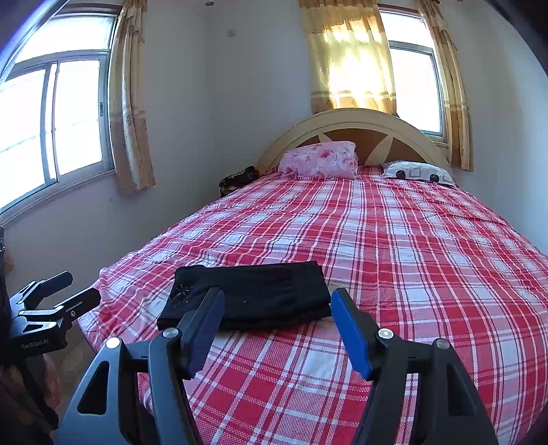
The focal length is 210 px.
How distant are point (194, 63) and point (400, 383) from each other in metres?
2.524

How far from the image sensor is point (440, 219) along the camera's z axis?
631 mm

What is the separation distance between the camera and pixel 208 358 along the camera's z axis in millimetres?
268

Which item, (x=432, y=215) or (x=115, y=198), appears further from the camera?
(x=115, y=198)

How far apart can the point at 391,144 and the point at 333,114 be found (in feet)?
1.835

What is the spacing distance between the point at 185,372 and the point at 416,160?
1977 millimetres

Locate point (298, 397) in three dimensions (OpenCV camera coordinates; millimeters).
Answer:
(28, 204, 207)

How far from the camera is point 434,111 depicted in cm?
127.0

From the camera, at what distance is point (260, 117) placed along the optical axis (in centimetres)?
182.4

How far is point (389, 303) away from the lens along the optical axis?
33.0cm

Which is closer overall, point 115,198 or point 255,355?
point 255,355

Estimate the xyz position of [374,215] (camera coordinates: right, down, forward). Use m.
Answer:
(0.359, -0.072, 0.712)

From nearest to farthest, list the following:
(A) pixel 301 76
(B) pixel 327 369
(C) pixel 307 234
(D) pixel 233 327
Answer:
(B) pixel 327 369 → (D) pixel 233 327 → (C) pixel 307 234 → (A) pixel 301 76

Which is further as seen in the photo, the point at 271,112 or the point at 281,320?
the point at 271,112

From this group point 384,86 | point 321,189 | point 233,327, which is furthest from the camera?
point 384,86

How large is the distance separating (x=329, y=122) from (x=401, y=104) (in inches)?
27.99

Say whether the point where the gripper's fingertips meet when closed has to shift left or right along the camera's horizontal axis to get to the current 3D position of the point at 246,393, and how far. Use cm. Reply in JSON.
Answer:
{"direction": "left", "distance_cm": 3.9}

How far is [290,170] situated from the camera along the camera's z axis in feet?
4.607

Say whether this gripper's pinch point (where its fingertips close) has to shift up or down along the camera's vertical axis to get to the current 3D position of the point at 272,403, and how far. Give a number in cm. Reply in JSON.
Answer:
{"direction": "down", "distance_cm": 17.4}

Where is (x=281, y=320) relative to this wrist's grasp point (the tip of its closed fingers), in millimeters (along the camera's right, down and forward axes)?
(7, 95, 181)

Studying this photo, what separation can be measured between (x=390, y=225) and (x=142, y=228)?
5.075ft

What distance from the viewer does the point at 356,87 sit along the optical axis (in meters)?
1.391

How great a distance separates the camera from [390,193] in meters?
0.945

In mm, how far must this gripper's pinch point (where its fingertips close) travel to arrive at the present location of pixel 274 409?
189

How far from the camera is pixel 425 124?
136.4cm

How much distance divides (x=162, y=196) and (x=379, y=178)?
162.5 centimetres

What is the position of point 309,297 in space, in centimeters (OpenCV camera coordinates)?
(5.4, 10.1, 33.2)
